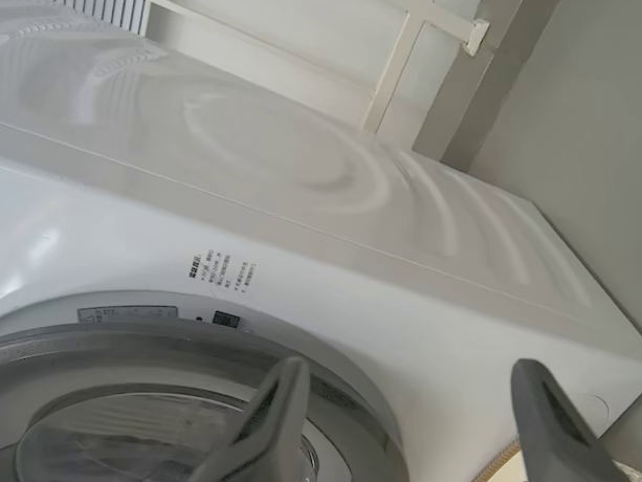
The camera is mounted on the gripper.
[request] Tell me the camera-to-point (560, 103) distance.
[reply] 34.8 in
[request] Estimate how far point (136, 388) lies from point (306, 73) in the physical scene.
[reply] 37.4 in
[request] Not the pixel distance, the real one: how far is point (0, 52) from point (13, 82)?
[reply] 2.4 in
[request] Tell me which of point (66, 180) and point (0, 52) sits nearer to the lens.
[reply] point (66, 180)
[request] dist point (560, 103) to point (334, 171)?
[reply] 20.7 in
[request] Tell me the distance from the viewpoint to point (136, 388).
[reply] 17.8 in
